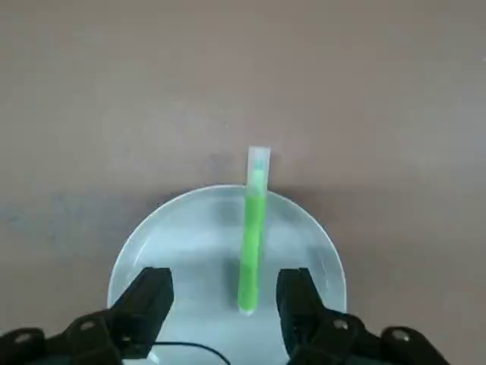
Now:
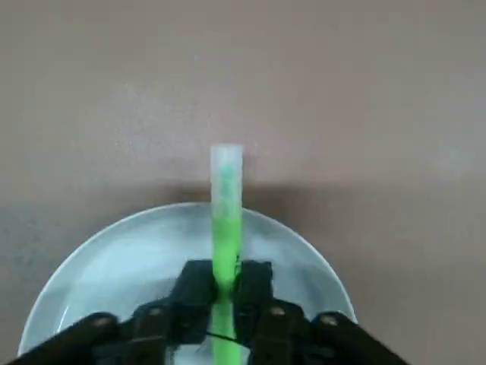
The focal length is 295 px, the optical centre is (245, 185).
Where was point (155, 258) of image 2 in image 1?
[199, 225]
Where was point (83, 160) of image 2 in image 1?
[147, 154]
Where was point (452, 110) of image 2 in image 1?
[421, 117]
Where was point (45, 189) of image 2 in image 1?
[120, 176]
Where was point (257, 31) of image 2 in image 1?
[273, 59]
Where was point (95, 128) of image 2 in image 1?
[155, 131]
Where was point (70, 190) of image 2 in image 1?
[137, 176]
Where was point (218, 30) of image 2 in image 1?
[244, 59]
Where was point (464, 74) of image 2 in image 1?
[429, 89]
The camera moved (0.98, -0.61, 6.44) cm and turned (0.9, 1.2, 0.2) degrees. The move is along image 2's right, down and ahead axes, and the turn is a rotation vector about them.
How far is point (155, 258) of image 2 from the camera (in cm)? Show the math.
In image 1: (199, 225)
Lens distortion: small
Without the rotation = (199, 225) rotated by (-0.9, -1.2, -0.2) degrees = (193, 230)
Disparity in x = 193 - 155 = 38 px
Pixels from centre = 193 - 245 = -52 px
Depth = (focal length · move right - pixels from centre · move ahead) / disparity = (295 · 0.98 - (-52) · 6.44) / 38 = (289.1 - (-334.88)) / 38 = 623.98 / 38 = 16.4 cm
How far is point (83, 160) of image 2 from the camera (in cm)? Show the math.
In image 1: (147, 154)
Lens distortion: small
Without the rotation = (147, 154) rotated by (-0.9, -1.2, -0.2) degrees = (140, 159)
Disparity in x = 140 - 83 = 57 px
Pixels from centre = 140 - 245 = -105 px
Depth = (focal length · move right - pixels from centre · move ahead) / disparity = (295 · 0.98 - (-105) · 6.44) / 57 = (289.1 - (-676.2)) / 57 = 965.3 / 57 = 16.9 cm
